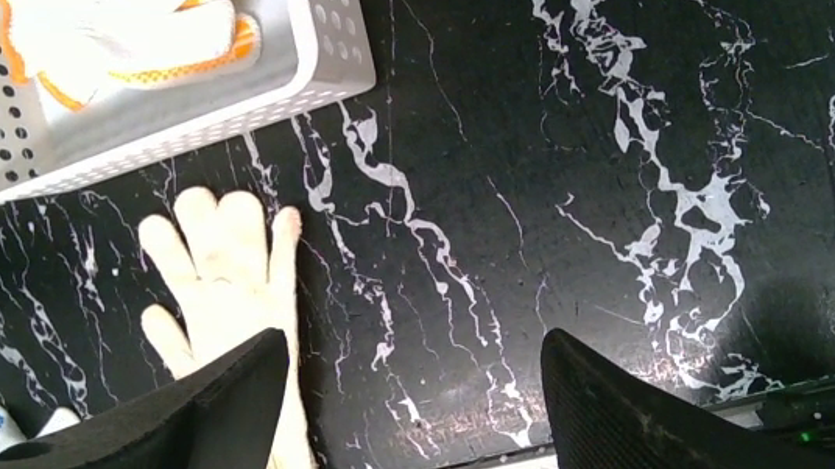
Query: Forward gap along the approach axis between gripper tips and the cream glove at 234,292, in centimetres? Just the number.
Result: 15.9
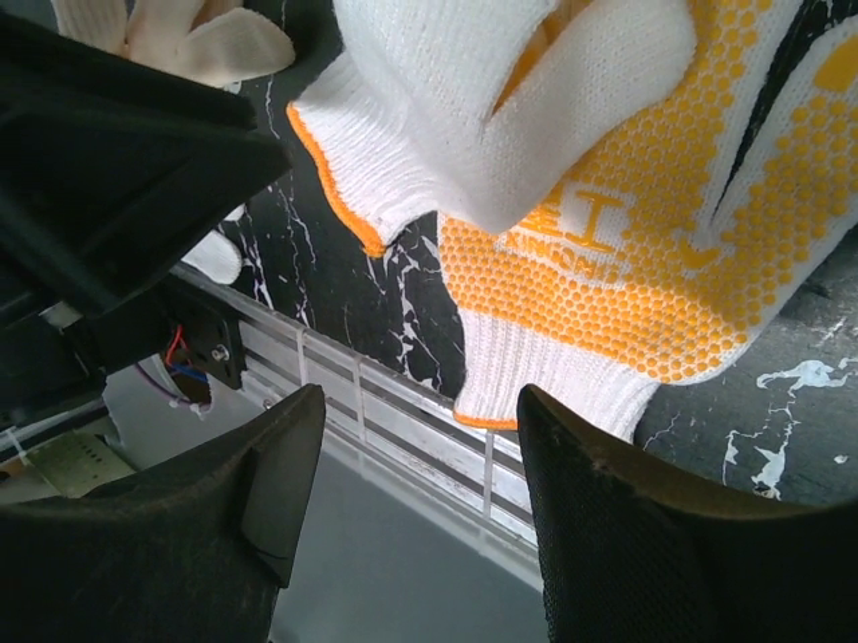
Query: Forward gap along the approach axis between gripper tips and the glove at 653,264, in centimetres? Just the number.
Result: 4.1
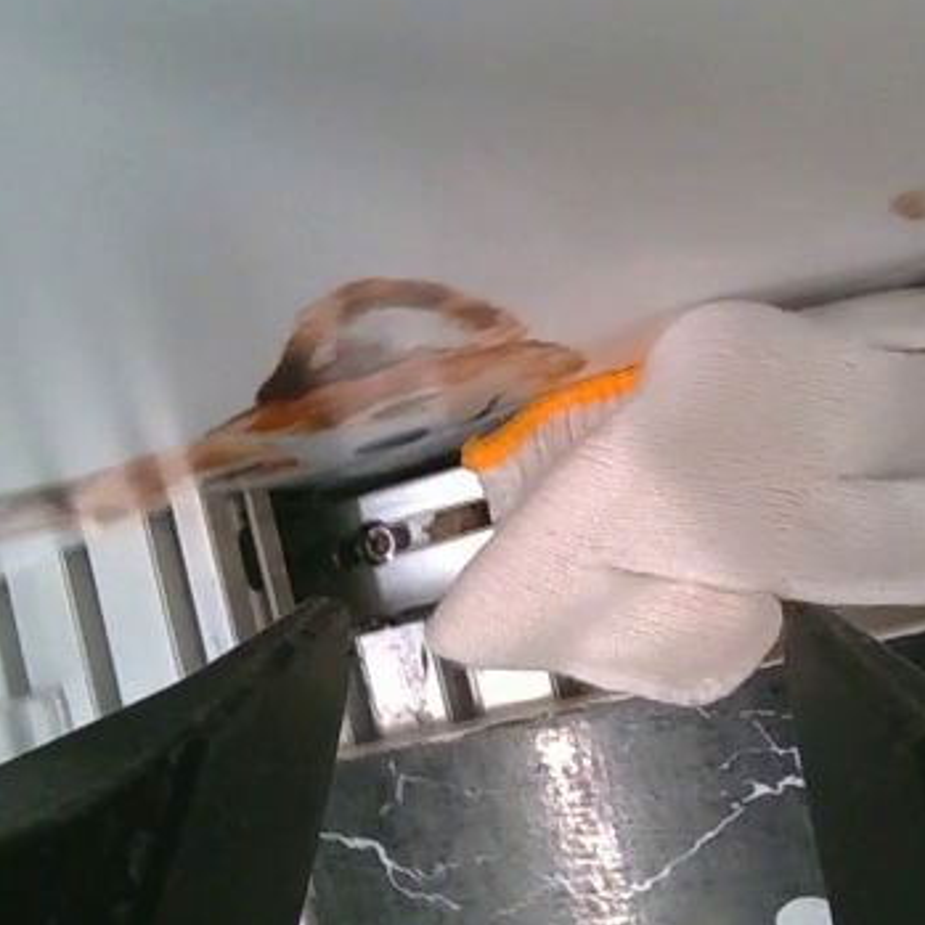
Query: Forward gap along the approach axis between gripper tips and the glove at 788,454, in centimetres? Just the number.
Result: 6.4
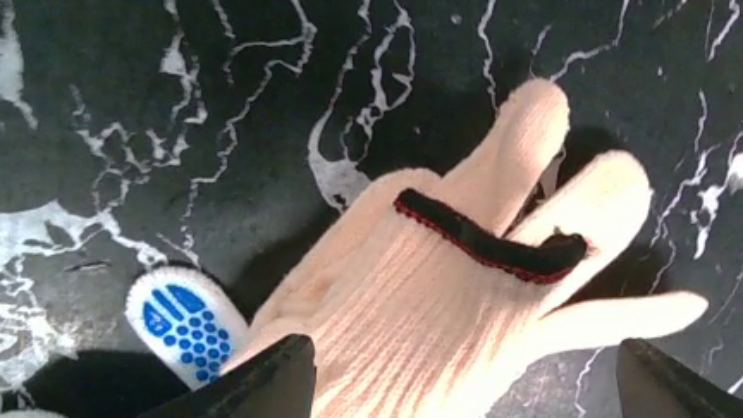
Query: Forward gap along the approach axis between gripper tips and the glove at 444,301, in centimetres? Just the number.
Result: 1.7
